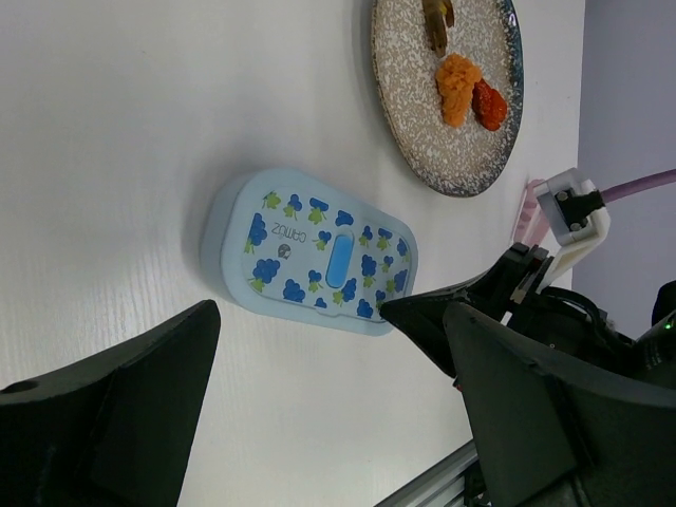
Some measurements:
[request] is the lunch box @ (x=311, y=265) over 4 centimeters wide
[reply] Yes.
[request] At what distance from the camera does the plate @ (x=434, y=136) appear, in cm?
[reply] Roughly 43.7 centimeters from the viewpoint.
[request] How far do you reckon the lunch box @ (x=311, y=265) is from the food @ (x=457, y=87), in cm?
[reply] ~25.4 centimeters
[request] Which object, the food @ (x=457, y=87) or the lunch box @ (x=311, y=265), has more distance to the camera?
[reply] The food is further away.
